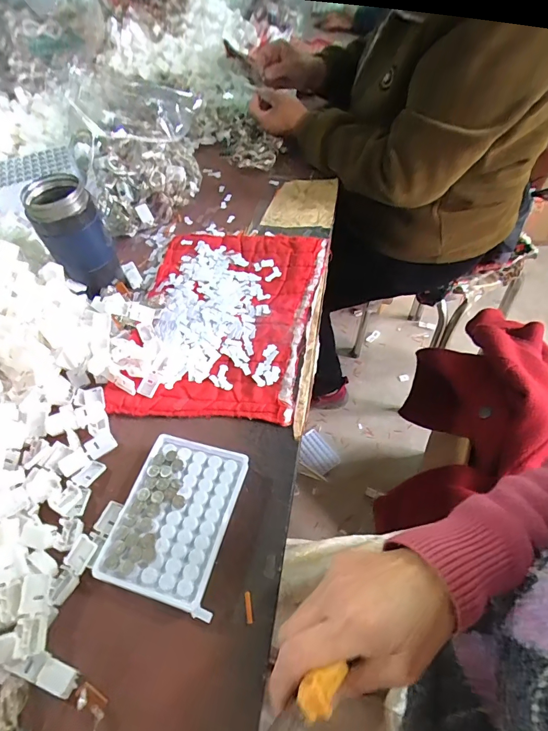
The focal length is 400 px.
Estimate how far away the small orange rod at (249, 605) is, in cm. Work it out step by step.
Opposite edges: (247, 590), (250, 624)
Physical size ~ 2.8 cm
Apparent size = sqrt((250 - 247)**2 + (624 - 590)**2) = 34 px
Depth = focal length * physical size / apparent size = 400 * 2.8 / 34 = 32.9 cm
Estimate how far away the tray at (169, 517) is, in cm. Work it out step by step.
Opposite edges: (191, 442), (150, 599)
Physical size ~ 14.6 cm
Apparent size = sqrt((191 - 150)**2 + (599 - 442)**2) = 162 px
Depth = focal length * physical size / apparent size = 400 * 14.6 / 162 = 36.0 cm
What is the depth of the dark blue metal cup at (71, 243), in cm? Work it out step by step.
Opposite edges: (40, 179), (107, 287)
Physical size ~ 15.8 cm
Apparent size = sqrt((107 - 40)**2 + (287 - 179)**2) = 127 px
Depth = focal length * physical size / apparent size = 400 * 15.8 / 127 = 49.8 cm
